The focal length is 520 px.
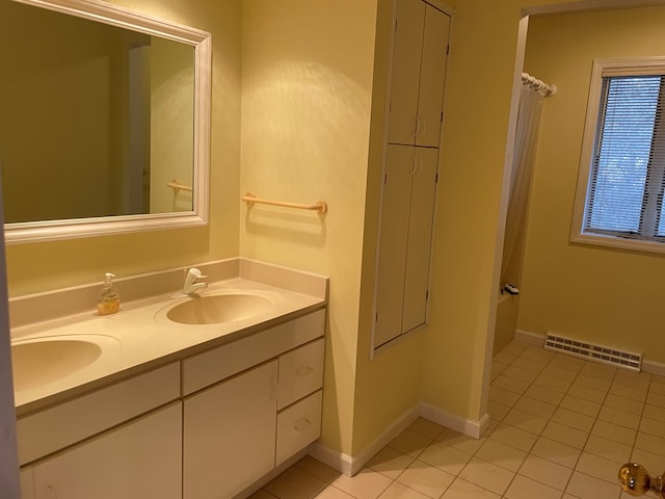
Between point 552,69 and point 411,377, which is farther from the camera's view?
point 552,69

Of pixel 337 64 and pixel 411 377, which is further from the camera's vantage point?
pixel 411 377

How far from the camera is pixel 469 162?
261cm

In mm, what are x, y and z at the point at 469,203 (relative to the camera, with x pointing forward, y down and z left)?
(2631, -236, -697)

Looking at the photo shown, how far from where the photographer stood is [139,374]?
1565mm

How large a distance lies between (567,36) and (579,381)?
2.46m

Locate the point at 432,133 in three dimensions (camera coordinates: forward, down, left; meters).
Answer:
(2.58, -0.58, -0.50)

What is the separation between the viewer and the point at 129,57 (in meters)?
2.03

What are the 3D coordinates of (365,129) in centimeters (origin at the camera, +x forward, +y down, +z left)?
(211, -49, -13)

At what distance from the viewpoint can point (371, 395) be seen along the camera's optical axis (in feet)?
8.07

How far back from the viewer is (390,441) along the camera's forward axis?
2.67 m

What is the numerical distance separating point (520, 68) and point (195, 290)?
1.85m

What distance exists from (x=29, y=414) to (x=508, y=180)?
2.20 meters

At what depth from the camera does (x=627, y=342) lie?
379 centimetres

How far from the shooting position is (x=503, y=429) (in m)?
2.84

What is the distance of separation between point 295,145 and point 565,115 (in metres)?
2.48

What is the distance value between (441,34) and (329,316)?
1452mm

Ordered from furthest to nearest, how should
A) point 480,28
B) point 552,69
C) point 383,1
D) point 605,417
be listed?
point 552,69, point 605,417, point 480,28, point 383,1

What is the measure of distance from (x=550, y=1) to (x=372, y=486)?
7.61 feet

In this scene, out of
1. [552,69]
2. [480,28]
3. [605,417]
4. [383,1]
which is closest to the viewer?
[383,1]

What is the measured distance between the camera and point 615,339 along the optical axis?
3.84 meters

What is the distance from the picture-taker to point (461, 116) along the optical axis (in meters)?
2.61

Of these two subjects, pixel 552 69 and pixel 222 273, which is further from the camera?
pixel 552 69
